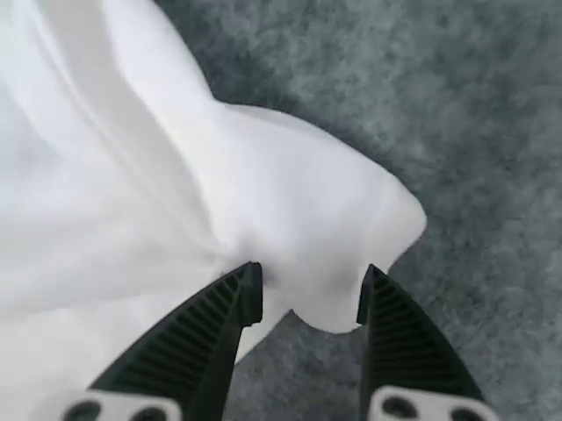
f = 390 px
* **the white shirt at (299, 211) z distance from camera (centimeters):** 12.8
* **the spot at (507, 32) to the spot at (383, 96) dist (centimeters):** 4.8
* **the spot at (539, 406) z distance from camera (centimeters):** 18.5
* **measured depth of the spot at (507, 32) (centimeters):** 13.3
